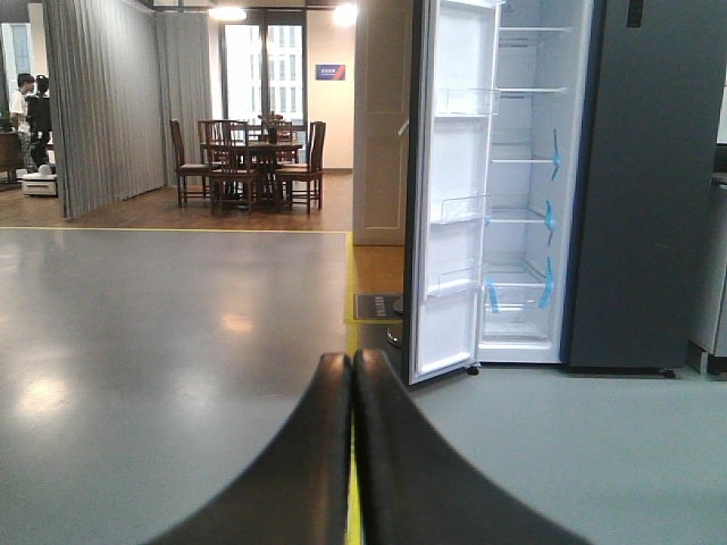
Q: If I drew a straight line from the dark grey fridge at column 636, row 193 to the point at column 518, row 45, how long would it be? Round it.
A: The distance is about 3ft.
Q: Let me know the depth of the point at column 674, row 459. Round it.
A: About 5ft.
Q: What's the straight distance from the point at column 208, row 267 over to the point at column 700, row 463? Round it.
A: About 10ft.
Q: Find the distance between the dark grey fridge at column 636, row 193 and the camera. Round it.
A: I'd estimate 7ft.
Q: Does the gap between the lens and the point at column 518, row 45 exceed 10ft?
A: Nope.
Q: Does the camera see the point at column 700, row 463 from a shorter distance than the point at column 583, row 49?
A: Yep.
